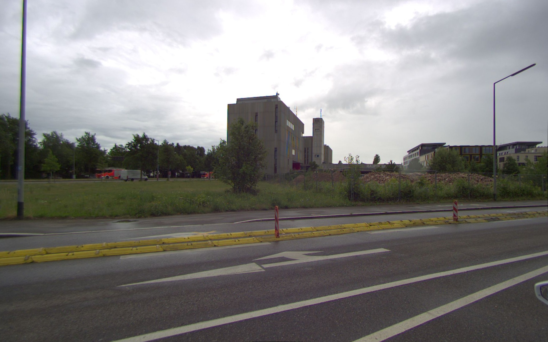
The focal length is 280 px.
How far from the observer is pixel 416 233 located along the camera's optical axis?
24.4 ft

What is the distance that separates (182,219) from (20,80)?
20.8 feet

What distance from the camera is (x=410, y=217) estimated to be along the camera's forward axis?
11.0m

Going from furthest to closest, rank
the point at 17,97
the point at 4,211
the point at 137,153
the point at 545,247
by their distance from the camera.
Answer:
the point at 137,153 > the point at 4,211 > the point at 17,97 > the point at 545,247

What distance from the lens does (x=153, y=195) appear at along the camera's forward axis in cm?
1494

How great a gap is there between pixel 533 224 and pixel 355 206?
6552 millimetres

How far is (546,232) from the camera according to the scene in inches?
308

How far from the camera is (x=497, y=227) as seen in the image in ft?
28.5

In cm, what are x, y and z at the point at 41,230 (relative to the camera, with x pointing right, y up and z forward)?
(-609, -143, 729)

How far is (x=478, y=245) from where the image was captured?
6165 millimetres

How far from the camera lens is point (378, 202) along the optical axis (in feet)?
51.8

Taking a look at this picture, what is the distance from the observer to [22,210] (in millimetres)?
9147

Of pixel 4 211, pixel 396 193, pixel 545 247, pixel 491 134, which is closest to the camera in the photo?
pixel 545 247

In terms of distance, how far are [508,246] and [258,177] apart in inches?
587

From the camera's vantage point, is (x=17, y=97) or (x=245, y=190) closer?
(x=17, y=97)

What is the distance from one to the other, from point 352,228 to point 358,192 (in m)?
8.10

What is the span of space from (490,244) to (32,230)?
36.0 feet

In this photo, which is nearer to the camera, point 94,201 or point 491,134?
point 94,201

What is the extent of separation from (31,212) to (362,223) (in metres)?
10.7

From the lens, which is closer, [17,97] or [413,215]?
[17,97]

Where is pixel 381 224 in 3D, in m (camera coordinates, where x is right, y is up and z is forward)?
(3.22, -1.51, 8.60)

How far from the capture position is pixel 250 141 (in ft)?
62.4

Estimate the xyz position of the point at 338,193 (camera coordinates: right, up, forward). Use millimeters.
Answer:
(3443, -1100, 15399)
